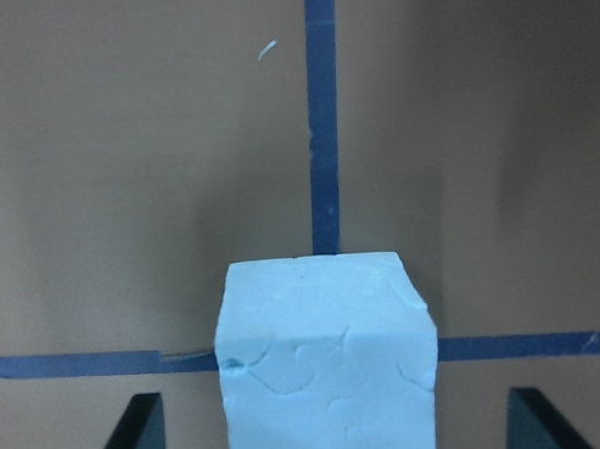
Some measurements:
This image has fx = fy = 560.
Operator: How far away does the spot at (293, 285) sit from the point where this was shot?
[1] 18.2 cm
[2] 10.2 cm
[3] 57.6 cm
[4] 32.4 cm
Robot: 1
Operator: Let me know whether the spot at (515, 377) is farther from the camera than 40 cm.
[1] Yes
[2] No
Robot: 2
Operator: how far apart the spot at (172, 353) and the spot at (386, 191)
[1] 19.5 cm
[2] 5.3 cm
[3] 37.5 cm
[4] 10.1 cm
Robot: 4
